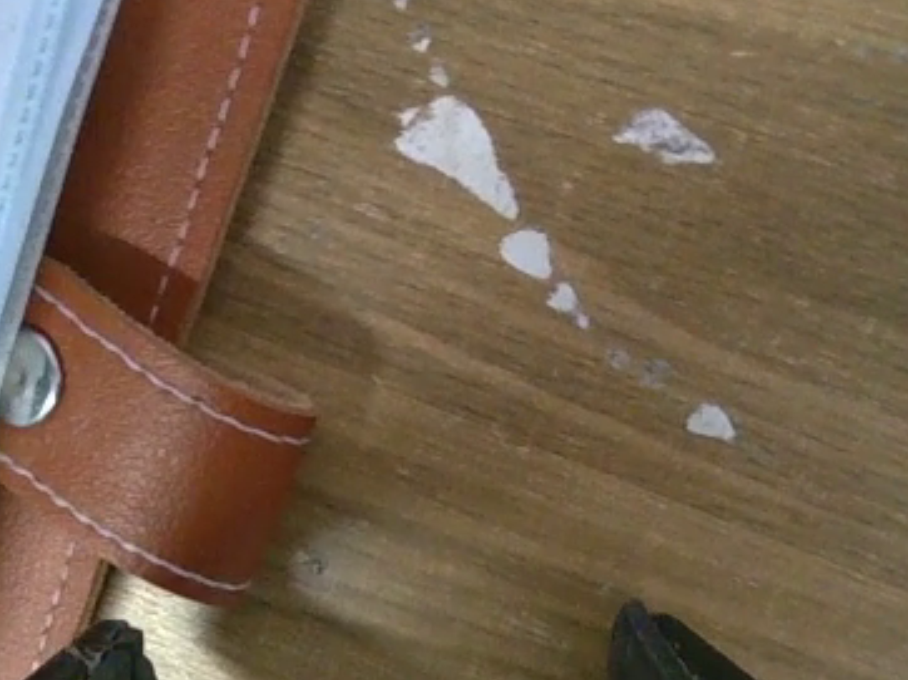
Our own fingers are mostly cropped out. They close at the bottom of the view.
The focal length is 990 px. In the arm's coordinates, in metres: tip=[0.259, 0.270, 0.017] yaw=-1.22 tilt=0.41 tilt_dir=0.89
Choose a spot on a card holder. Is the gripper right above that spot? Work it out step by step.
Card holder: at (161, 465)
Spot straight below the gripper: (397, 648)
Error right in the image ~ -0.018 m
Error up in the image ~ 0.023 m
Image right, in the arm's axes = (cos(yaw), sin(yaw)) = (cos(-1.22), sin(-1.22)) = (0.344, -0.939)
Image up, in the arm's axes = (-sin(yaw), cos(yaw)) = (0.939, 0.344)
Move = error right * image right + error up * image up = -0.018 * (0.344, -0.939) + 0.023 * (0.939, 0.344) = (0.015, 0.025) m
Goal = tip + move = (0.259, 0.270) + (0.015, 0.025) = (0.274, 0.295) m
Distance to move = sqrt(0.015**2 + 0.025**2) = 0.029 m
Lined up (within 0.02 m)? 0.029 >= 0.02, so no
